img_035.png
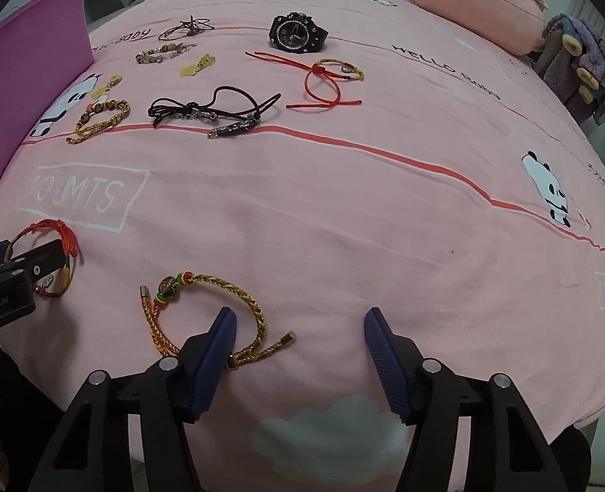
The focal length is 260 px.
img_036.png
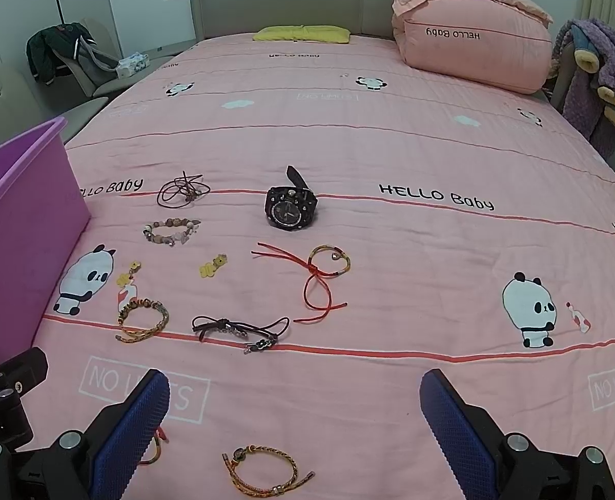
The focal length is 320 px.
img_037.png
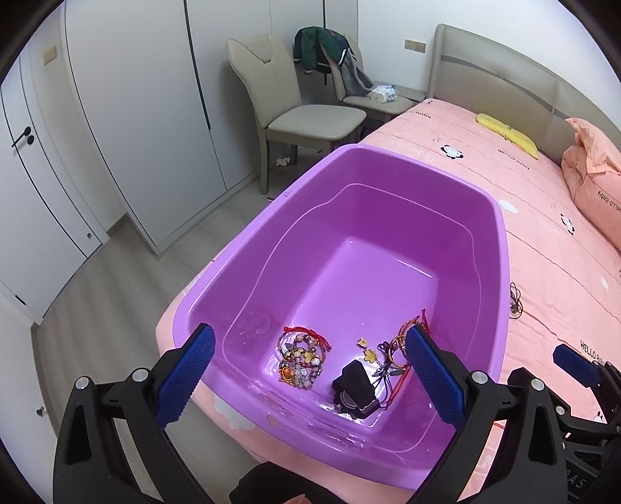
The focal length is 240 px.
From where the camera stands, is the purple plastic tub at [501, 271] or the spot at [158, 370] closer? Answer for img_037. the spot at [158, 370]
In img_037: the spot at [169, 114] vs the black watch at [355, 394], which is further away the spot at [169, 114]
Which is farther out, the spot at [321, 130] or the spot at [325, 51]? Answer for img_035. the spot at [325, 51]
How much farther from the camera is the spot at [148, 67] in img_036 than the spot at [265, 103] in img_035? 42.7 inches
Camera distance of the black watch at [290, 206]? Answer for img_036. about 15.6 inches
